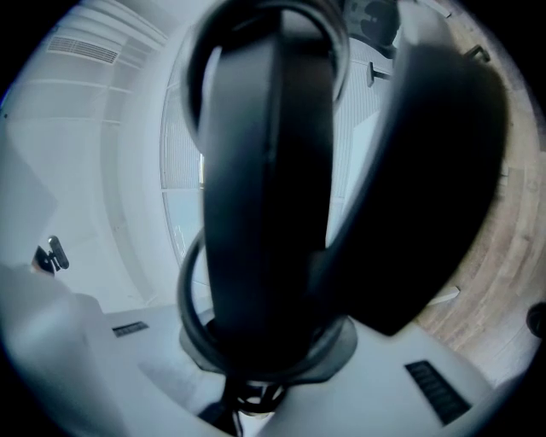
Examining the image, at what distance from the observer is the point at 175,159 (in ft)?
2.908

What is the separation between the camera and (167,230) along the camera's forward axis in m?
1.129

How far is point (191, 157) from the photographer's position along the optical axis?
0.860 metres

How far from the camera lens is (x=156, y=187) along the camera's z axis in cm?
99.1

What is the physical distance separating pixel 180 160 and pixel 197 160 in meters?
0.195

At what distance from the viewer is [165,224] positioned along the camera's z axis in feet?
3.652

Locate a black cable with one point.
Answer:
[188,281]

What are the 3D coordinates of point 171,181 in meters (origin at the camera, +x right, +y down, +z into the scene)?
(-0.931, -0.354, 0.959)

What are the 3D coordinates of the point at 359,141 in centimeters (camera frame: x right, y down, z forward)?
(46.6, -43.1, 56.1)

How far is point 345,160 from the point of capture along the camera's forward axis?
69.3 cm

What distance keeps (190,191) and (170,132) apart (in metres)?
0.582

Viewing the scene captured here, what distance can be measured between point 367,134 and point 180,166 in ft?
4.300

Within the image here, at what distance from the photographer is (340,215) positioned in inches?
31.73

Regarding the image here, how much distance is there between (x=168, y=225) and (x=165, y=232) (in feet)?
0.380

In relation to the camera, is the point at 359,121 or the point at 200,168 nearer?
the point at 359,121

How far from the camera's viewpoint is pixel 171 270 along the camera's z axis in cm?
133.4
